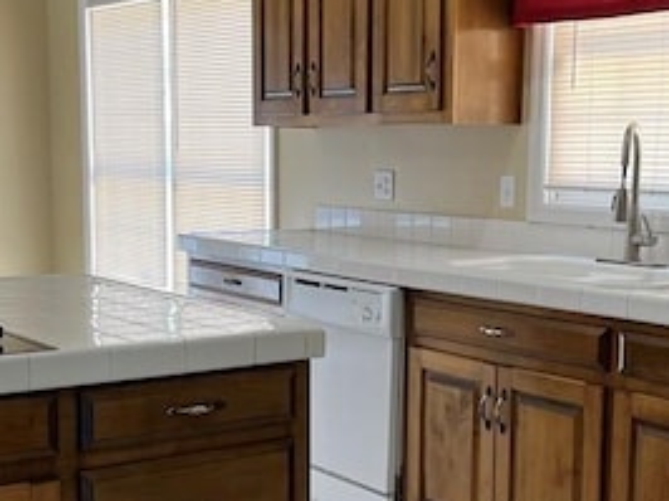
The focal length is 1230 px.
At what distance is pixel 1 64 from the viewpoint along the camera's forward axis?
667 cm

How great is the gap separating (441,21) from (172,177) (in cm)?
237

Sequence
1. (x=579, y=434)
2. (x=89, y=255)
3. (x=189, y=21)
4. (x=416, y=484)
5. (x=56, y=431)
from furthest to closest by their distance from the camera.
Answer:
(x=89, y=255) > (x=189, y=21) > (x=416, y=484) > (x=579, y=434) > (x=56, y=431)

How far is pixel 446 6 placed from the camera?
3721mm

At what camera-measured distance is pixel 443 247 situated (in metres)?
4.16

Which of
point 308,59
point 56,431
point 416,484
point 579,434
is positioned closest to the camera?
point 56,431

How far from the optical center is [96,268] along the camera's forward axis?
6563 mm

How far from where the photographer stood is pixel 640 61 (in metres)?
3.59

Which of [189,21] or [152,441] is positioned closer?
[152,441]

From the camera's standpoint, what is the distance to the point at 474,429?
3345mm

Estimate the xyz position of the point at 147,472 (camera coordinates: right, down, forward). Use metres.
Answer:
(-0.34, 0.40, 2.22)

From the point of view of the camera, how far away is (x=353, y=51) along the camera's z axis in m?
4.10

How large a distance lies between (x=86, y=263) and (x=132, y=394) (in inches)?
179

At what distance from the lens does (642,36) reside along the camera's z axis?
141 inches

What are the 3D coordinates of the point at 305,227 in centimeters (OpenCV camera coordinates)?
(-12, -9, 495)

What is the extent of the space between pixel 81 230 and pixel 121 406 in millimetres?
4560

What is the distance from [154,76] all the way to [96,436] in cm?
393

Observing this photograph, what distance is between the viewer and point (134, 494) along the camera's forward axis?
2208 millimetres

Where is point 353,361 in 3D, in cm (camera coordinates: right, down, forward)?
(6, 34, 374)

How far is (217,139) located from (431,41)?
1878 mm

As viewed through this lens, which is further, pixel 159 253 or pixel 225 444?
pixel 159 253

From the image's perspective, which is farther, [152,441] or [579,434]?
[579,434]

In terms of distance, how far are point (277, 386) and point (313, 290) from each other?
5.02ft
